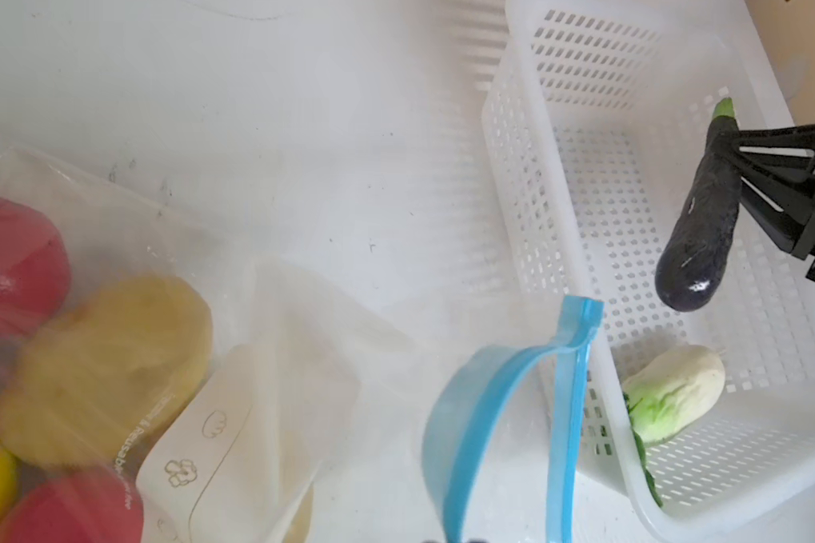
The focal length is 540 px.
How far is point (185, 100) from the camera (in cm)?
33.0
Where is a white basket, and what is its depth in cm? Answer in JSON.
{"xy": [730, 471], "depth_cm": 36.0}
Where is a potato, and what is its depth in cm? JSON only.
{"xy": [107, 372], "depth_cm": 23.3}
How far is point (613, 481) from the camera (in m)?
0.320
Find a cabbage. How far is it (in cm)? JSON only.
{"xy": [679, 388], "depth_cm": 39.4}
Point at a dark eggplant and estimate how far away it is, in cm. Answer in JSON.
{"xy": [699, 232], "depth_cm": 33.3}
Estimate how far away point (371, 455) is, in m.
0.326
